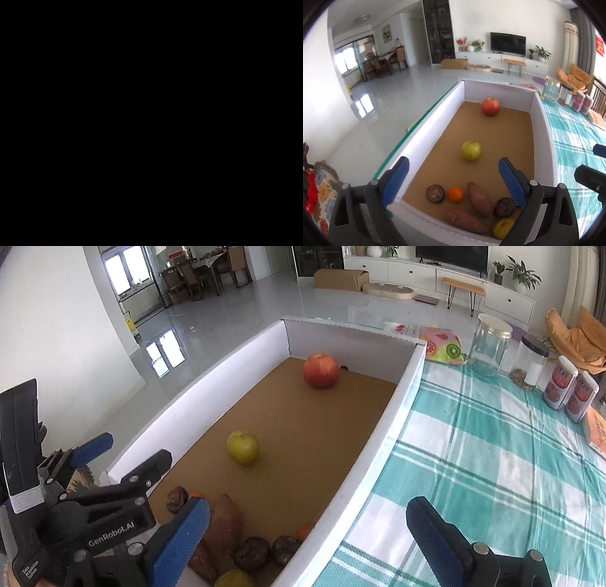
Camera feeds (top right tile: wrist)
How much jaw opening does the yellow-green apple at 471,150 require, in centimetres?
4.8 centimetres
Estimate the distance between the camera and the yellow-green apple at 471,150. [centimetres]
26.4 centimetres
